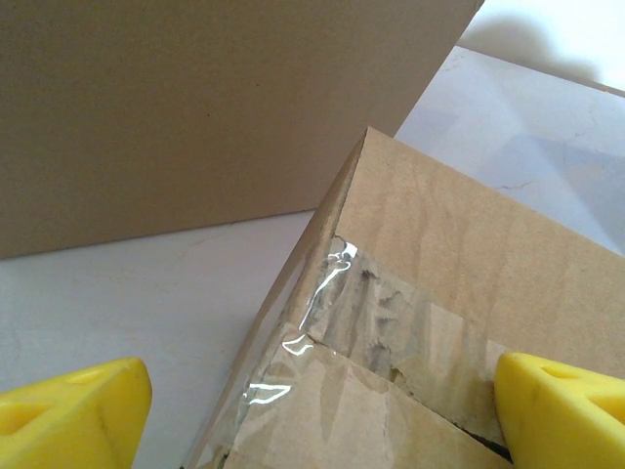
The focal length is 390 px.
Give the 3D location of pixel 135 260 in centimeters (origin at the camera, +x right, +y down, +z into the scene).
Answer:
(-10.8, 1.6, 23.2)

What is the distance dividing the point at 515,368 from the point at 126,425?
3.42 inches

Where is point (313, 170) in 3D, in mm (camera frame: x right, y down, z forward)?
(1, -39, 237)

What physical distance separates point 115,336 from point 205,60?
6.02 inches

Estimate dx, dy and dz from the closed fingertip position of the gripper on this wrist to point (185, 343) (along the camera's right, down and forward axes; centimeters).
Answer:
(-7.4, 2.7, 12.3)

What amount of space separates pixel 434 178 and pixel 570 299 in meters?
0.05

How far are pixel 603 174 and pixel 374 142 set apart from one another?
47.5 cm

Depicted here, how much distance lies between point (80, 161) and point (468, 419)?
17.5 centimetres

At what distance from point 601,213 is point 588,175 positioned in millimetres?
56

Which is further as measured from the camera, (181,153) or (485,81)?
(485,81)

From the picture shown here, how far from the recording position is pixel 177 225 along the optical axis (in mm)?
242

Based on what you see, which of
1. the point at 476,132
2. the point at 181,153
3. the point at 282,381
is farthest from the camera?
the point at 476,132

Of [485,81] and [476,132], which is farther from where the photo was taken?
[485,81]

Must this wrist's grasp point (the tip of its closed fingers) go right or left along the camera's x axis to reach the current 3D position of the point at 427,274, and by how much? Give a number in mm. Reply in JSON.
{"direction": "right", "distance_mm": 26}

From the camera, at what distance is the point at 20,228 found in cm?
19.3

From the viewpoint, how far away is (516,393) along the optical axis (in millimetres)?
83

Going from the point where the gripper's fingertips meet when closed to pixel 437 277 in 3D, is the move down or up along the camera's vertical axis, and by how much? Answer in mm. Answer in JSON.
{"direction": "up", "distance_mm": 24}

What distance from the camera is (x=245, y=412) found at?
0.236 ft

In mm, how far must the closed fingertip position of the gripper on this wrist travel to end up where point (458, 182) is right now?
67

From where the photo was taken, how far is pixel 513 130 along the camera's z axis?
0.44 meters

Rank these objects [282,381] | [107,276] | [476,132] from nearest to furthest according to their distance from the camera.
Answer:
[282,381] → [107,276] → [476,132]

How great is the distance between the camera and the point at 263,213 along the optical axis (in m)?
0.27

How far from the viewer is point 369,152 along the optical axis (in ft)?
0.35

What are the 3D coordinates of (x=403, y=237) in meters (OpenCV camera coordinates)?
(0.023, 0.001, 0.096)

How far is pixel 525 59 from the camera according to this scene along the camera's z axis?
0.56m

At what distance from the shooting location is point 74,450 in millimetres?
68

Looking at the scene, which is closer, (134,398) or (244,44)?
(134,398)
